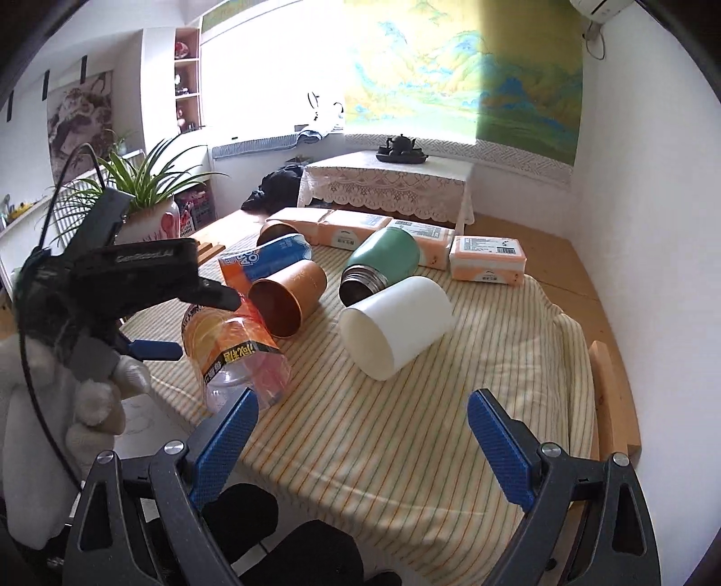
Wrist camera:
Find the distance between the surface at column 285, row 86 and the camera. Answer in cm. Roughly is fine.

Approx. 191 centimeters.

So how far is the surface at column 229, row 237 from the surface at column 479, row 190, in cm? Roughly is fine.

Approx. 147 centimeters.

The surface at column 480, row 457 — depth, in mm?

Approx. 192 millimeters.

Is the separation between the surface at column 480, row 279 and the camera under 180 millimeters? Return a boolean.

False

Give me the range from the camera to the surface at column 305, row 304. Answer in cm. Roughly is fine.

Approx. 29 centimeters.

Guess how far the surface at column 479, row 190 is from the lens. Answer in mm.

Approx. 1492 millimeters.

